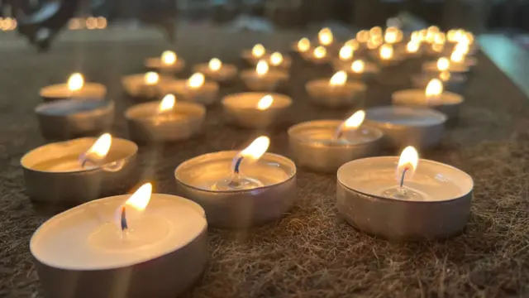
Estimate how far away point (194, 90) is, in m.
0.397
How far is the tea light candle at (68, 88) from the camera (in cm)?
39.8
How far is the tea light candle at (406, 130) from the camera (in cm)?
31.4
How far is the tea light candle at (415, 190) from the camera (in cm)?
23.9
